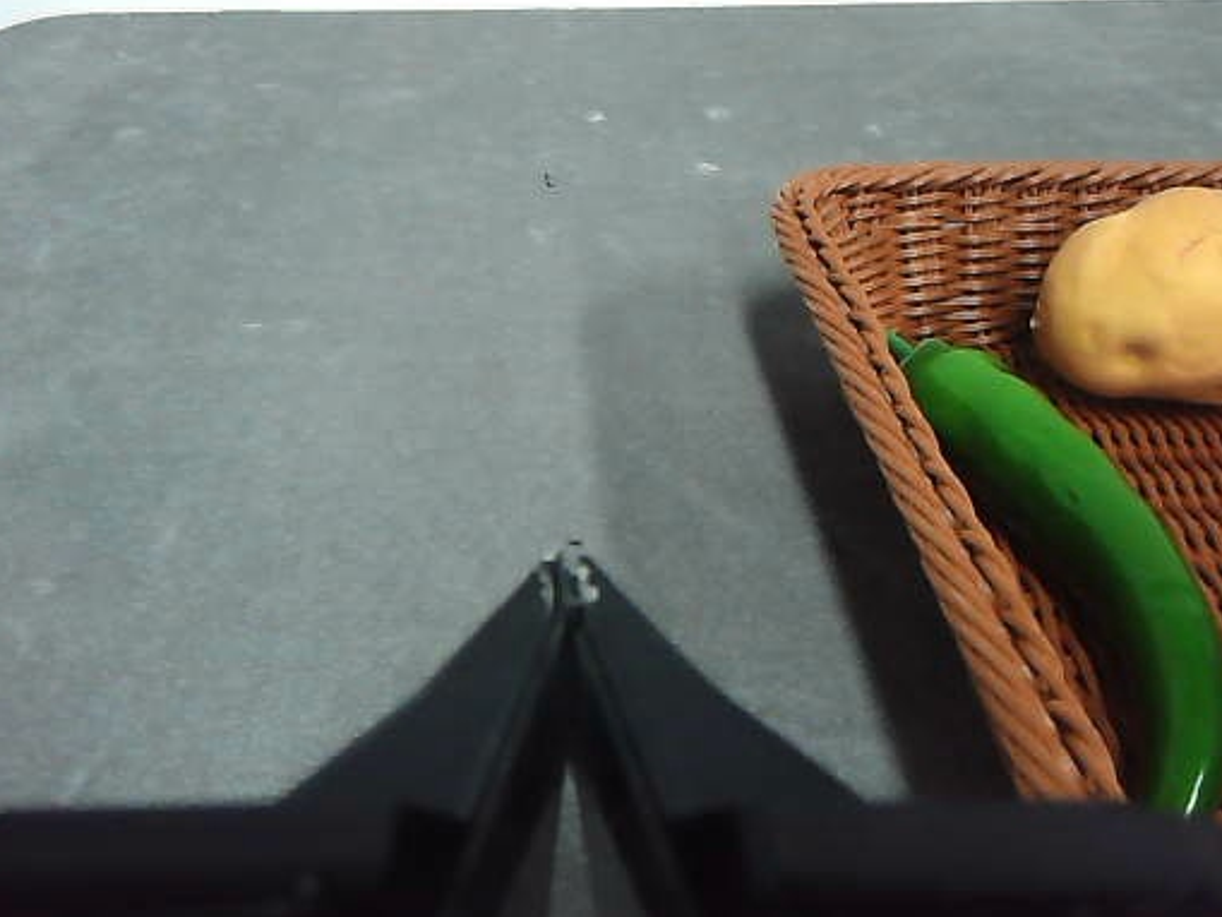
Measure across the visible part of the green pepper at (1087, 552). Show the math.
Physical span ≈ 3.0 cm
Edges: (1045, 576), (1156, 514)
Span in pixels = √((1156 − 1045)² + (576 − 514)²) = 127 px
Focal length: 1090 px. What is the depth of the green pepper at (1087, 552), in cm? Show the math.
Distance = focal length × physical span ÷ span in pixels = 1090 × 3.0 ÷ 127 = 25.7 cm
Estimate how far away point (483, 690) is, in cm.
9.6
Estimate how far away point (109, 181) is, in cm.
49.3
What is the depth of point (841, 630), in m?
0.279
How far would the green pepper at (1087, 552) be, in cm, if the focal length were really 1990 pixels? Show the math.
Distance = focal length × physical span ÷ span in pixels = 1990 × 3.0 ÷ 127 = 47.0 cm
